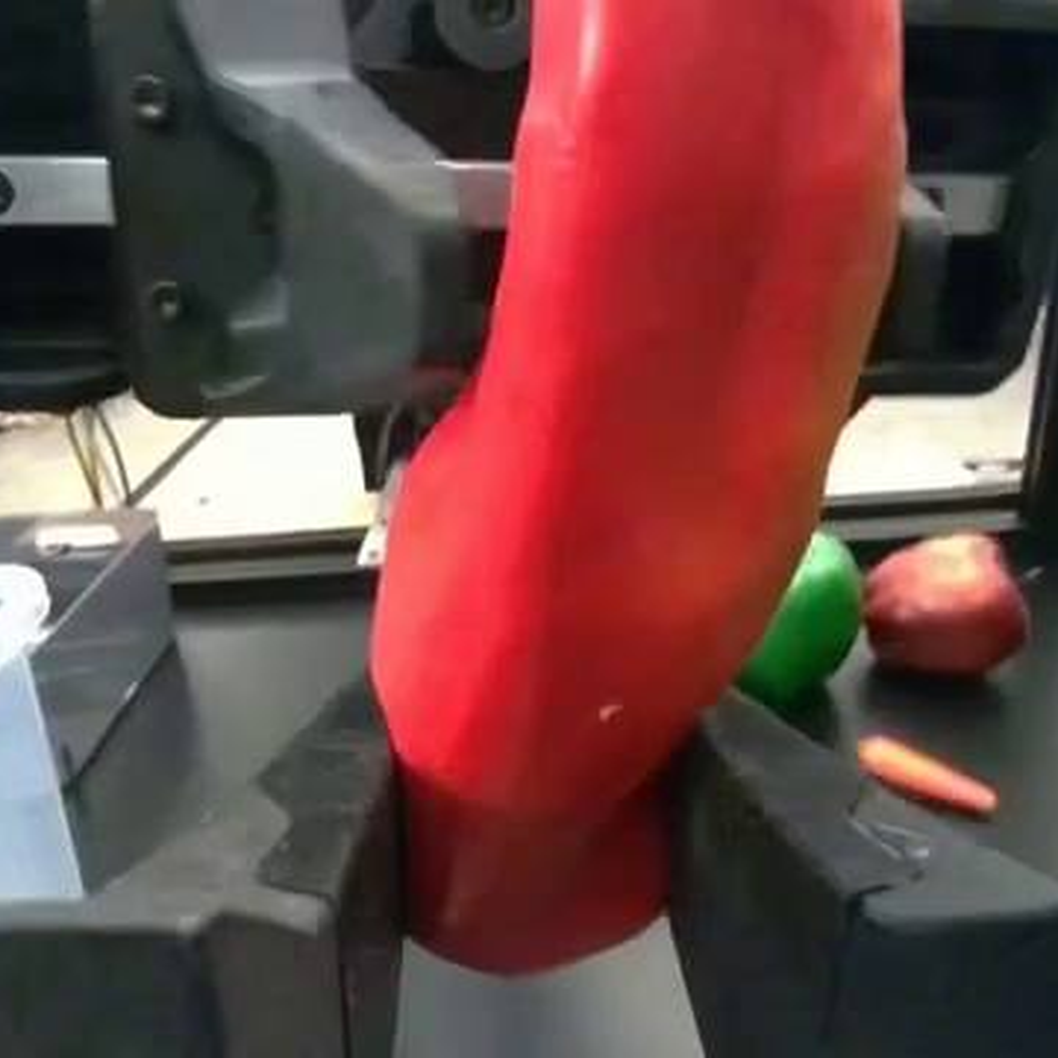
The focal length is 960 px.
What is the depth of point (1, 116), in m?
0.130
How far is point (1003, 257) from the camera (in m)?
0.153
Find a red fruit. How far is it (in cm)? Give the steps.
Pixel: (947, 615)
Edges: (947, 536), (947, 674)
Span in the image = 674 − 536 = 138 px
Real span ≈ 7.0 cm
Distance = focal length × real span / span in the image = 960 × 7.0 / 138 = 48.7 cm
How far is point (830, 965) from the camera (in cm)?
6.5
